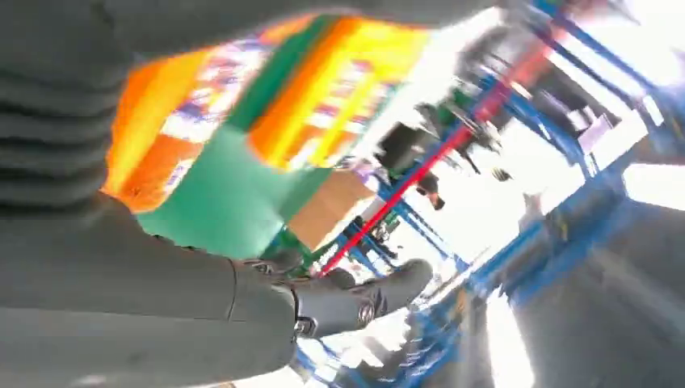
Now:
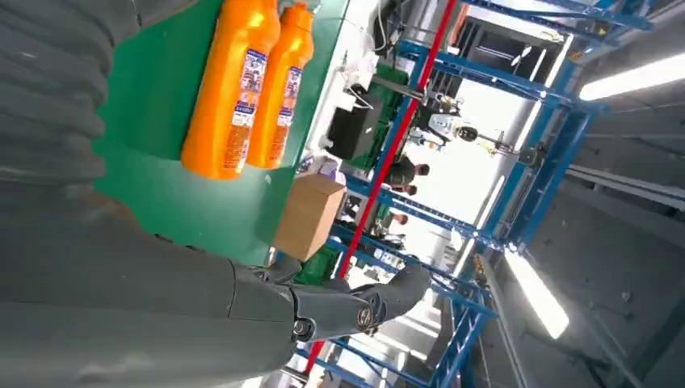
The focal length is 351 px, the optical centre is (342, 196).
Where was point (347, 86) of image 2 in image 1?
[416, 102]
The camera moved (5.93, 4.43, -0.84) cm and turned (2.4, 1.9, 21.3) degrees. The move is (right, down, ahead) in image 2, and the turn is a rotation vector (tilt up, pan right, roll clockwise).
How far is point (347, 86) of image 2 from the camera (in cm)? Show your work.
Same point in image 1: (416, 102)
Lens distortion: small
With the camera's turn undone = (416, 102) rotated by (-2.4, -1.9, -21.3) degrees = (368, 100)
Shift in x = 368 - 347 = 21 px
Pixels from centre = 368 - 342 = 26 px
Depth = (focal length · move right - pixels from centre · move ahead) / shift = (351 · 5.93 - 26 · (-0.84)) / 21 = (2081.43 - (-21.84)) / 21 = 2103.27 / 21 = 100.2 cm
